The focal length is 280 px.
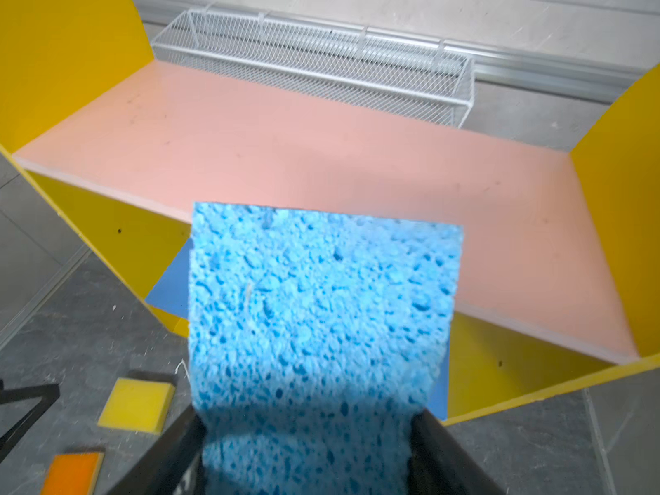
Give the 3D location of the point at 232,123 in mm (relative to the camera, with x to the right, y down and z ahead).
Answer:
(-101, -119, 279)

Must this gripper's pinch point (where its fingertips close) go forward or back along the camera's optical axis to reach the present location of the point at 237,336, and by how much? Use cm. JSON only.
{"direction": "back", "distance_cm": 2.6}

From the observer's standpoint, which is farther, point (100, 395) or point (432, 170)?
point (100, 395)

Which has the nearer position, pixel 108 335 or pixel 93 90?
pixel 93 90

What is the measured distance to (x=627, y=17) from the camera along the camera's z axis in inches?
13.72

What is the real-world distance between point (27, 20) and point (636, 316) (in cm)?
49.7

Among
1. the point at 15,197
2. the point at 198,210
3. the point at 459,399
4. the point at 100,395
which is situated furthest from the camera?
the point at 15,197

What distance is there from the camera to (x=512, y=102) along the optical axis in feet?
1.436

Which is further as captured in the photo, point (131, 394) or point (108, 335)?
point (108, 335)

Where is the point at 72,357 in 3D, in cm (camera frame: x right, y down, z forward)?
(-50.5, 20.2, 50.3)

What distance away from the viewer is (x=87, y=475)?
39.9cm

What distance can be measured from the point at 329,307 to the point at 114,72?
389 mm

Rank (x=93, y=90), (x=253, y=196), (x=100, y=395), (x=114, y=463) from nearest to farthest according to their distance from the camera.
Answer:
(x=253, y=196) < (x=93, y=90) < (x=114, y=463) < (x=100, y=395)

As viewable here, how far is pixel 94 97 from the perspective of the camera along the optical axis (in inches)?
11.04

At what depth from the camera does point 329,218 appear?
67mm

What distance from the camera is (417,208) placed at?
23.4 cm

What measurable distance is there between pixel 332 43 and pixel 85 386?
69.8 cm

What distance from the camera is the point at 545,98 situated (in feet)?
1.392

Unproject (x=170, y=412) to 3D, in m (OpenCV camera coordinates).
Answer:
(-0.285, 0.276, 0.474)

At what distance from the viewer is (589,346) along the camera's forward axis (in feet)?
0.603

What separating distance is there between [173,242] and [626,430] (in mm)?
866

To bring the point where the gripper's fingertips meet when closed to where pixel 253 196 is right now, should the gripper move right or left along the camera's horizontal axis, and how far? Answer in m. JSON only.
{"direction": "left", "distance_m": 0.055}

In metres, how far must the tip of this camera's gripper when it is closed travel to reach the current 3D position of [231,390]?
0.035

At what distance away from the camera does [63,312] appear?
0.549 m

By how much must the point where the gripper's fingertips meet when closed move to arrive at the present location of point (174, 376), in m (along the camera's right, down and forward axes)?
(-0.289, 0.180, 0.413)

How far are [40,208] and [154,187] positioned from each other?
2.060 ft

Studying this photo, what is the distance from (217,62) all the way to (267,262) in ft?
1.356
